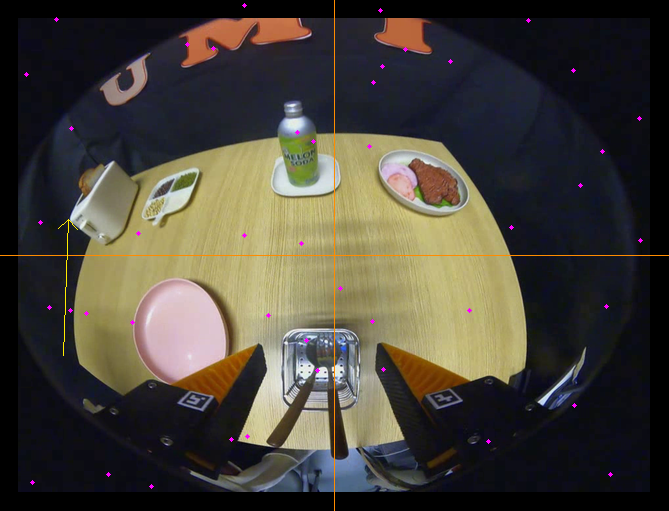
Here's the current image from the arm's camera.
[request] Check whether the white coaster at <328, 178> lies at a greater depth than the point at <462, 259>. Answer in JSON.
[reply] {"estimate": true}
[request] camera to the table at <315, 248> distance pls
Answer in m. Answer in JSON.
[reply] {"estimate_m": 0.334}
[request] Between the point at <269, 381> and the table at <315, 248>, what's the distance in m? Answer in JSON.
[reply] {"estimate_m": 0.237}
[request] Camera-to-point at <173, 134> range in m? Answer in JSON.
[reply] {"estimate_m": 0.465}
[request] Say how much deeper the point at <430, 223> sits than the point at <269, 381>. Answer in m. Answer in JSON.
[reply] {"estimate_m": 0.124}
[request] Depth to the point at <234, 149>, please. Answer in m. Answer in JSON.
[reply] {"estimate_m": 0.480}
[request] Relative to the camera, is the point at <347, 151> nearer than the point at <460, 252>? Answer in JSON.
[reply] {"estimate": false}
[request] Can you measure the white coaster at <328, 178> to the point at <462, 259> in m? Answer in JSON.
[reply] {"estimate_m": 0.302}
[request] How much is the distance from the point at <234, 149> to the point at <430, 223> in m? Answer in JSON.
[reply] {"estimate_m": 0.528}
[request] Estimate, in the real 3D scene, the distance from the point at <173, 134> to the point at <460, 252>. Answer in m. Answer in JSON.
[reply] {"estimate_m": 0.909}
